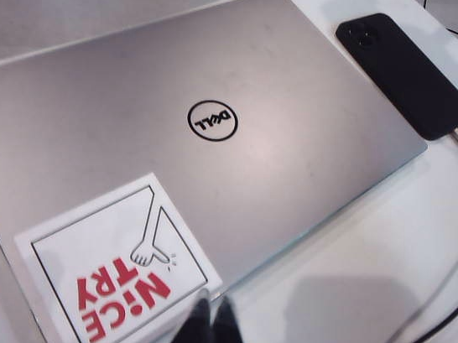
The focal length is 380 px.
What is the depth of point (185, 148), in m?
0.285
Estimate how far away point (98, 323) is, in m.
0.214
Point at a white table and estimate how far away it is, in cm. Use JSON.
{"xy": [377, 276], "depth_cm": 28.7}
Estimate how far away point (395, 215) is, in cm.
32.0
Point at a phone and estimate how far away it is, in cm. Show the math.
Position in the image: (403, 75)
Opposite edges: (357, 18), (453, 129)
Size in the image = √((453 - 357)² + (129 - 18)²) = 147 px
Actual size ≈ 16.2 cm
Distance = focal length · actual size / size in the image = 380 · 16.2 / 147 = 41.9 cm
